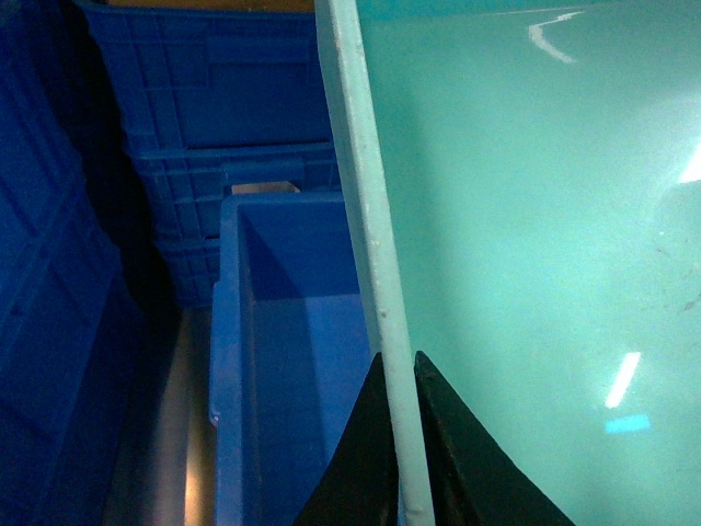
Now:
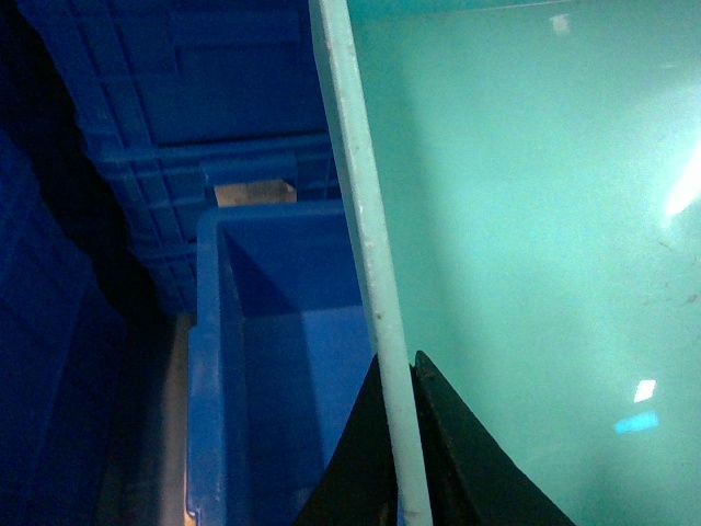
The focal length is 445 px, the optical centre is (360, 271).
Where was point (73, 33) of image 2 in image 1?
[129, 51]
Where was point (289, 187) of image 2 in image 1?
[296, 189]
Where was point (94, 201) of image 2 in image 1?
[125, 199]
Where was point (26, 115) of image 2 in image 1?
[79, 120]
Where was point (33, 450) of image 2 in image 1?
[67, 406]
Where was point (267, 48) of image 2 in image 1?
[284, 67]
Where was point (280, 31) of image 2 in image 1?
[296, 53]
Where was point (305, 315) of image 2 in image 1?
[308, 300]
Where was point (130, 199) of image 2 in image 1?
[159, 195]
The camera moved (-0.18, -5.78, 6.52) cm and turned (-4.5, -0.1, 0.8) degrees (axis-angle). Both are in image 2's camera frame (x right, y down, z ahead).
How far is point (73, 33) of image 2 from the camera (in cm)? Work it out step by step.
Match in image 1: (129, 51)
Lens distortion: small
With the camera's turn undone = (129, 51) rotated by (4.5, 0.1, -0.8) degrees = (117, 9)
Disparity in x = 117 − 73 = 44 px
Pixels from centre = 117 − 360 = -243 px
Depth = (focal length × move right − pixels from centre × move ahead) / disparity = (445 × (-0.18) − (-243) × 6.52) / 44 = (-80.1 − (-1584.36)) / 44 = 1504.26 / 44 = 34.2 cm
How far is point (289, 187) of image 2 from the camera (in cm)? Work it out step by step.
Match in image 1: (296, 189)
Lens distortion: small
With the camera's turn undone = (296, 189) rotated by (4.5, 0.1, -0.8) degrees = (294, 153)
Disparity in y = 153 − 187 = -34 px
Pixels from centre = 153 − 271 = -118 px
Depth = (focal length × move down − pixels from centre × move ahead) / disparity = (445 × (-5.78) − (-118) × 6.52) / (-34) = (-2572.1 − (-769.36)) / (-34) = -1802.74 / (-34) = 53.0 cm
